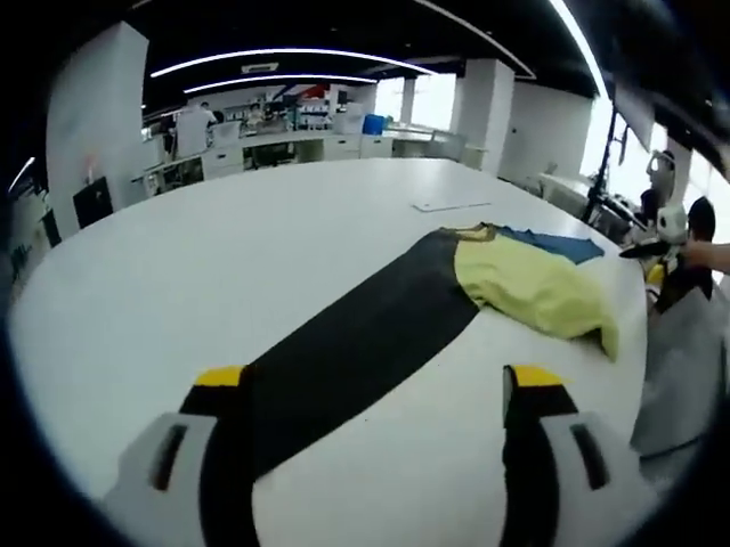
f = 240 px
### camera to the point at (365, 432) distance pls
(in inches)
About 6.3 inches.

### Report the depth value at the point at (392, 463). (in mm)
Around 138 millimeters.

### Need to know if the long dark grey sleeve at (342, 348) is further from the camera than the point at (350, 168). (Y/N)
N.

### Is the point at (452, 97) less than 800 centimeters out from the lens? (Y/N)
Y.

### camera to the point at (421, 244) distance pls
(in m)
That's 0.398 meters.

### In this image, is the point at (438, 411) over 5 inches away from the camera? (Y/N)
Y.

